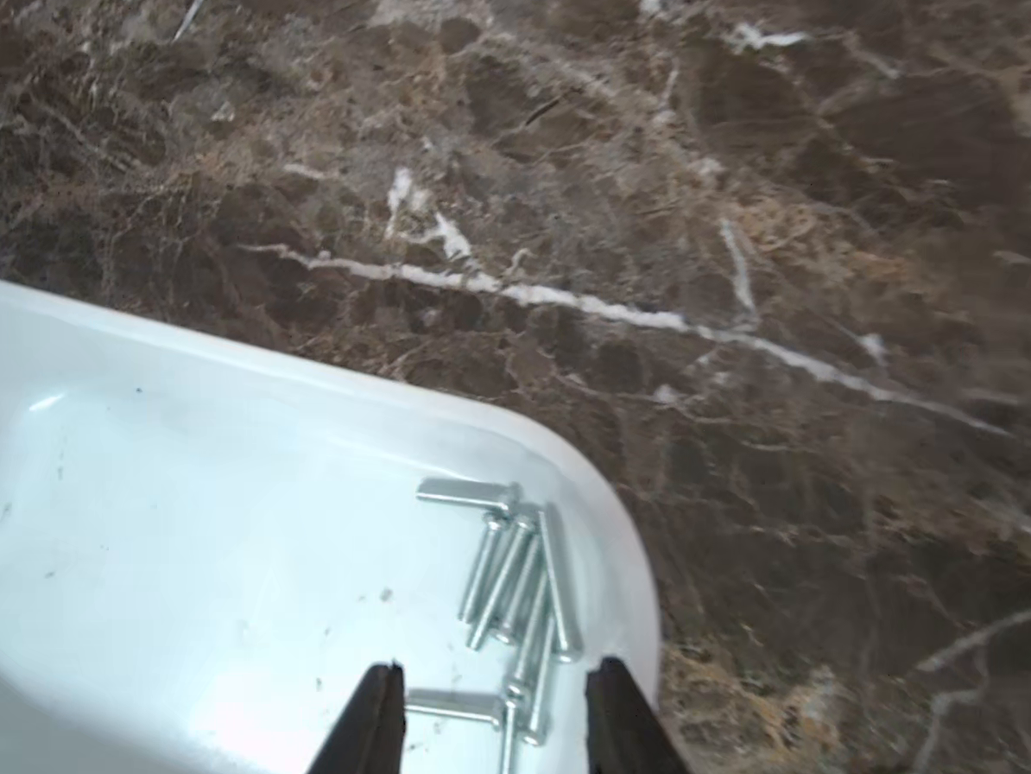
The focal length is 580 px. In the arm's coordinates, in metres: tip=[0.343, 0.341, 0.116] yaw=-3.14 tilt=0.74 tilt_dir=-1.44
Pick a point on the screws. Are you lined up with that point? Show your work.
Screws: pixel (515, 591)
Spot straight below the gripper: (521, 618)
Offset right in the image ≈ -0.002 m
Offset up in the image ≈ 0.008 m
Image right, in the arm's axes = (cos(yaw), sin(yaw)) = (cos(-3.14), sin(-3.14)) = (-1.000, -0.002)
Image up, in the arm's axes = (-sin(yaw), cos(yaw)) = (0.002, -1.000)
Move = offset right · image right + offset up · image up = -0.002 · (-1.000, -0.002) + 0.008 · (0.002, -1.000) = (0.002, -0.008) m
Target = tip + move = (0.343, 0.341) + (0.002, -0.008) = (0.345, 0.333) m
Length of the move = √(0.002² + (-0.008)²) = 0.008 m
Lined up (within 0.02 m)? 0.008 < 0.02, so yes
